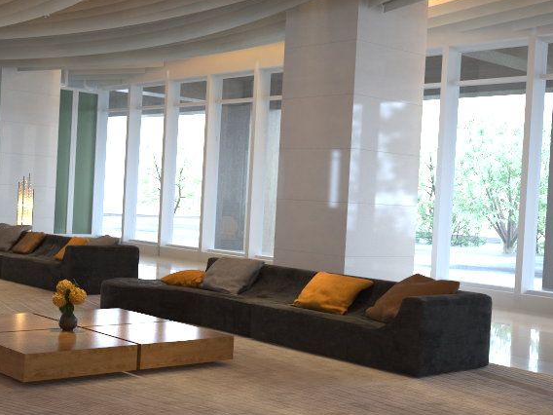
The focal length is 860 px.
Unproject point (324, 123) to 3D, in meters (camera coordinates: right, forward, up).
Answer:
(0.57, 10.24, 1.00)

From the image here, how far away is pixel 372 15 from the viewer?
10.1m

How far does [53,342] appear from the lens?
18.6ft

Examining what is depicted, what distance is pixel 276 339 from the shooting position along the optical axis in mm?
7240

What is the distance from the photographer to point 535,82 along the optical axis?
11.0 meters

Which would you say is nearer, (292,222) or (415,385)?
(415,385)

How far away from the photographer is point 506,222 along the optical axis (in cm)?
1138

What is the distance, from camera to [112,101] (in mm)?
19122

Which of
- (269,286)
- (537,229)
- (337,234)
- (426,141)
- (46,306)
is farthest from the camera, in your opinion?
(426,141)

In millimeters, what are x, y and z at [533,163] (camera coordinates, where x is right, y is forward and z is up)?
(3296, 10986, 569)

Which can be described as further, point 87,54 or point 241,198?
point 241,198

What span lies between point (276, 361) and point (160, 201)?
10997mm

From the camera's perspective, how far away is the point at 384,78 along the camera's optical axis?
33.6 ft

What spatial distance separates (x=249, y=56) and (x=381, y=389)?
1034 centimetres

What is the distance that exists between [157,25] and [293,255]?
4542 millimetres

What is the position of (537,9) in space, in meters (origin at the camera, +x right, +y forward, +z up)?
(3.20, 10.48, 2.42)

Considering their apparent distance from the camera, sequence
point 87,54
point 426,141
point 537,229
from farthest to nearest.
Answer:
point 87,54 → point 426,141 → point 537,229

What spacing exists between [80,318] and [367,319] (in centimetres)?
229

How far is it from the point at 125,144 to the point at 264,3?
8.65 metres

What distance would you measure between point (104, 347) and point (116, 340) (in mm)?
275

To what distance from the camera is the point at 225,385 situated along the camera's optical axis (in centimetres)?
562

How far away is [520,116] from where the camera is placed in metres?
11.3

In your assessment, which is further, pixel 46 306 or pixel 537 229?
pixel 537 229
